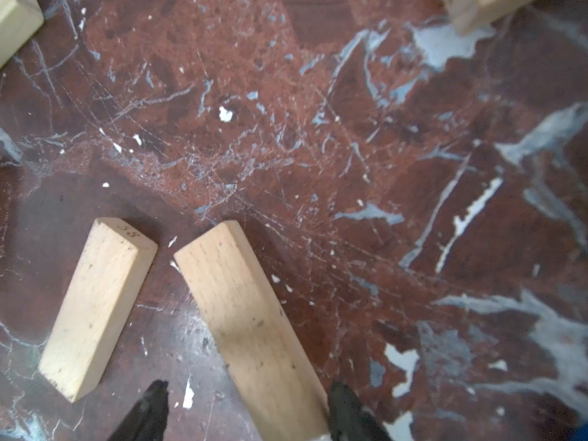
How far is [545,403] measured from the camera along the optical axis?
10.1cm

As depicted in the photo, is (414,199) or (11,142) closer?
(414,199)

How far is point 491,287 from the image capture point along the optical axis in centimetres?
10.3

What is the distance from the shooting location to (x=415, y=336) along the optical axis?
105mm

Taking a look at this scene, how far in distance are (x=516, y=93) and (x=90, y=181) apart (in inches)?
6.53

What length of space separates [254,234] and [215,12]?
0.09 meters

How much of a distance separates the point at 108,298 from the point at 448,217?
0.423 ft

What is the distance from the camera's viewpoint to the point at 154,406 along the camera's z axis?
2.88 inches

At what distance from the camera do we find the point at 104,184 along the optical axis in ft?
0.40

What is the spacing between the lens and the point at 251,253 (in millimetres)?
103

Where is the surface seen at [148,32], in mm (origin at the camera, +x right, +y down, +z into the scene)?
(-64, -77, 118)

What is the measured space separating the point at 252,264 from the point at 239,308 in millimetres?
15

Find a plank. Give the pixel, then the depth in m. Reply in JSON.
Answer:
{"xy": [235, 314], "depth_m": 0.098}

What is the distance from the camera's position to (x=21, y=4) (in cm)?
11.3

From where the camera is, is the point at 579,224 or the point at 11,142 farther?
the point at 11,142

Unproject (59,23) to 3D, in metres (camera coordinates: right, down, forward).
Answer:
(-0.114, -0.090, 0.124)

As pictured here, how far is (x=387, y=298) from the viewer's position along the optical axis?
106 mm
